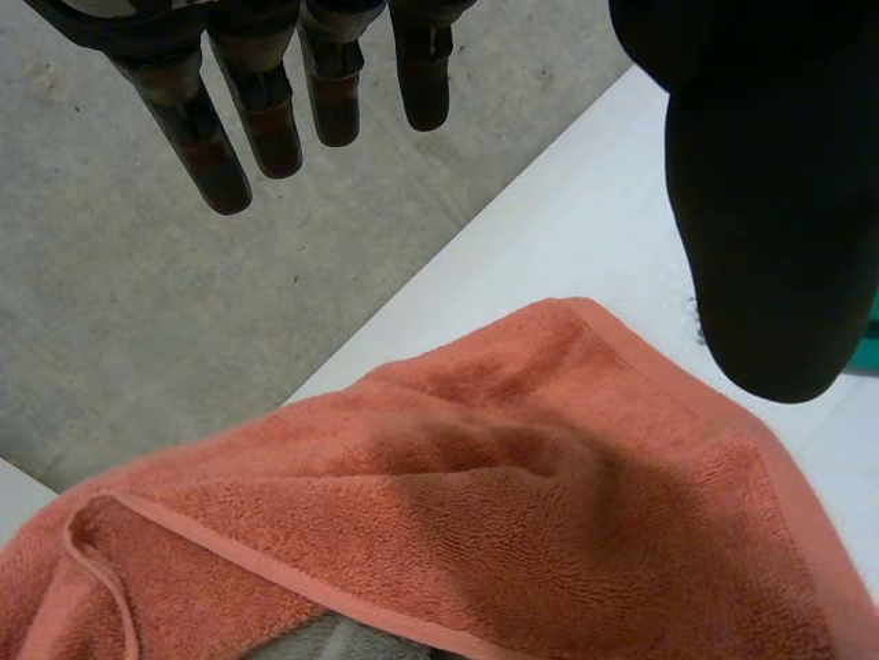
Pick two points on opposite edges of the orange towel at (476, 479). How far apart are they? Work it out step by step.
Real size ≈ 31.9 cm
Edge pixels: (95, 479), (802, 479)
Size in pixels = 802 − 95 = 707 px
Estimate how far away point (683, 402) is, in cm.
24.4
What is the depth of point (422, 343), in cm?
50.6
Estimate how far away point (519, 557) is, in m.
0.190
